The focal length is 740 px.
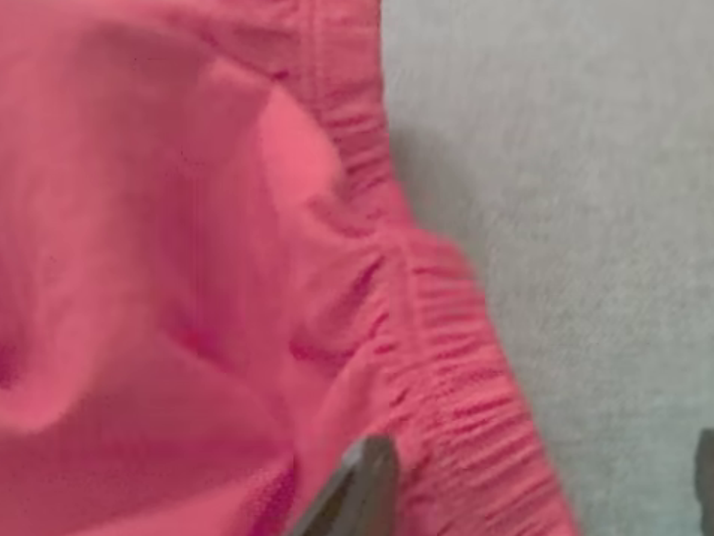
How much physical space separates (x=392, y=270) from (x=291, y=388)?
2.7 cm

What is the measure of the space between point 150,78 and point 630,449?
4.42 inches

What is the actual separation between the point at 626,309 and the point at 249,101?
0.288 ft

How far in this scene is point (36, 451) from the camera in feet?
0.392

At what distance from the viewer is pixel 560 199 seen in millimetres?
187

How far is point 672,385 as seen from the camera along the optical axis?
0.458 feet

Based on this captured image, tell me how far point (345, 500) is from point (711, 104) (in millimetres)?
169

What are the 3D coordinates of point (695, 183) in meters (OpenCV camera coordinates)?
(0.085, -0.023, 0.180)

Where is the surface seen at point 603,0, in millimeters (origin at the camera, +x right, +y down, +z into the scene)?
(87, -94, 265)

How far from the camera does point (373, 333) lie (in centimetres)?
12.2

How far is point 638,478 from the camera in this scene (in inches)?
5.05

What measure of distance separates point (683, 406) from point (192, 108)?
0.361ft

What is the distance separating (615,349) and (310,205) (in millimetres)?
68

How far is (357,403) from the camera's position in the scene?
0.387 feet

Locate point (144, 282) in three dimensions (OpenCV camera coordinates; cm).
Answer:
(-3.3, 0.3, 12.9)

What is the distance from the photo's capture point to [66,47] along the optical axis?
0.146 metres

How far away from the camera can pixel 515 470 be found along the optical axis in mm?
106

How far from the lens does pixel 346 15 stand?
184 mm
